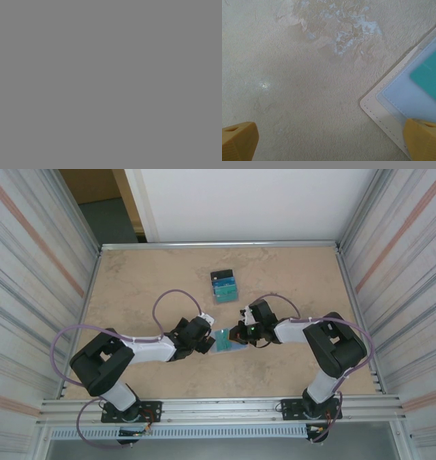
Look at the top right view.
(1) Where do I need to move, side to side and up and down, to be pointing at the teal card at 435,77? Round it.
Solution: Right 7cm, up 3cm
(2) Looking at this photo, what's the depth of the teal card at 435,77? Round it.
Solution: 9cm
